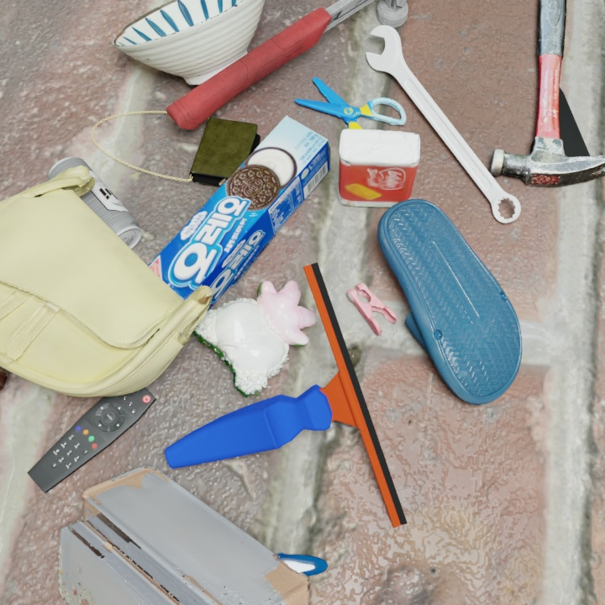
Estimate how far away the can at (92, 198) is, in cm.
77.6
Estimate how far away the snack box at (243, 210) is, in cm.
77.3
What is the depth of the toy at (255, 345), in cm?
73.7
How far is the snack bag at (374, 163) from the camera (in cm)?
77.0
